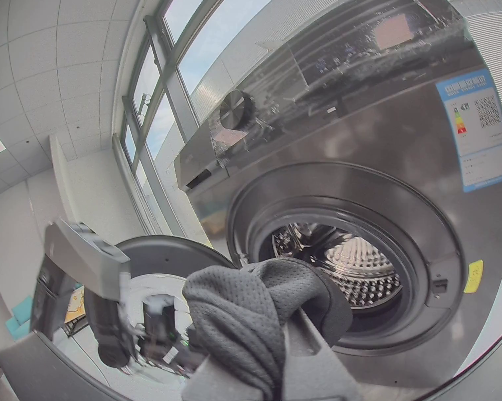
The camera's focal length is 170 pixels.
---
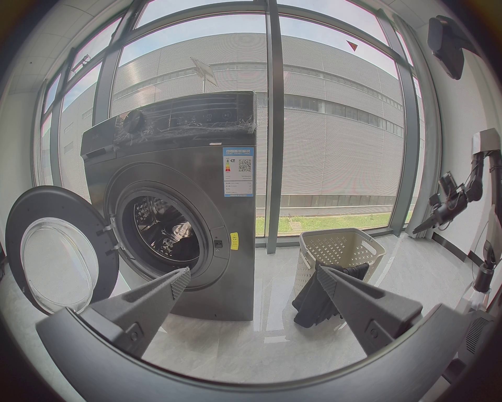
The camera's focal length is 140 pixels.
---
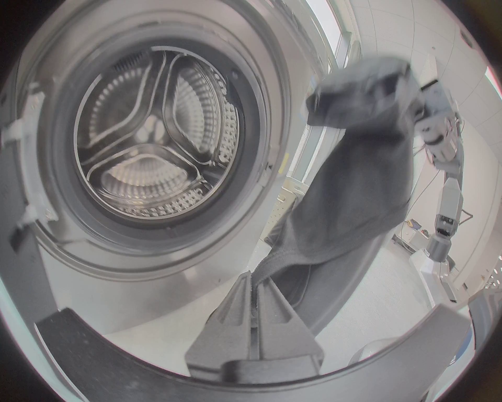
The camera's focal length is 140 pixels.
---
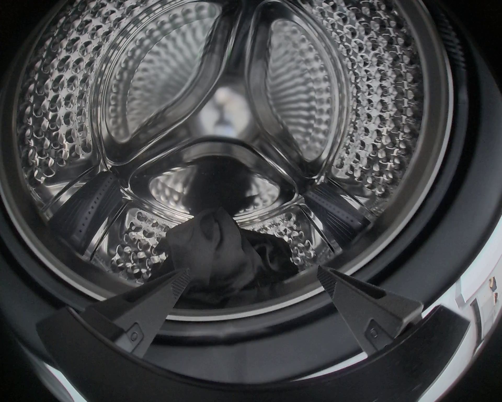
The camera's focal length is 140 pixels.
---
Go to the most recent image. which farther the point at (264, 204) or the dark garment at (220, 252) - The point at (264, 204).
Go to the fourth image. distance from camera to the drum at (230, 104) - 173 mm.
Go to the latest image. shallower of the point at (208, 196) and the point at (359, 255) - The point at (359, 255).
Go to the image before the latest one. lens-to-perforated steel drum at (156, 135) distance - 324 mm.
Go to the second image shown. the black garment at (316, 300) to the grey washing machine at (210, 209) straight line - 500 mm.
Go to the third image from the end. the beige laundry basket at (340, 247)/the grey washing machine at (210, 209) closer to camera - The grey washing machine.
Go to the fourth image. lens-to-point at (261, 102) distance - 182 mm.
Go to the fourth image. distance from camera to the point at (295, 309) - 106 mm.
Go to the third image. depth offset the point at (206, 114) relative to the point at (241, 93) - 228 mm.
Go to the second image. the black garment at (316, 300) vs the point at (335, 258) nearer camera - The black garment at (316, 300).
